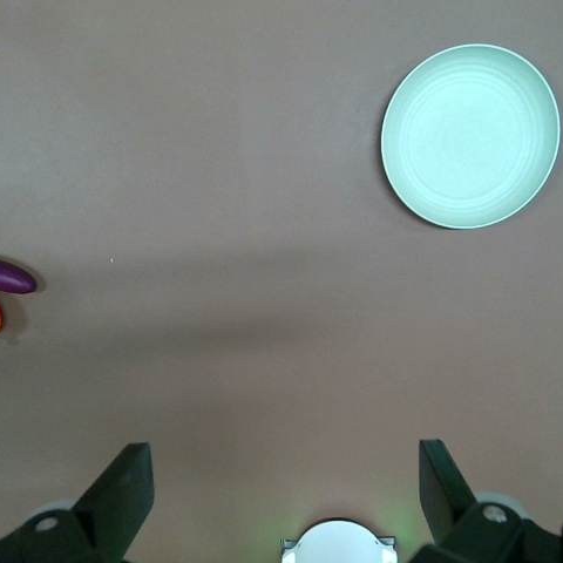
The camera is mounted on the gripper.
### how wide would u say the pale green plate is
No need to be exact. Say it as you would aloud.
Twenty-two centimetres.

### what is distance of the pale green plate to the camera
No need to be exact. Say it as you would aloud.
Fifty-eight centimetres.

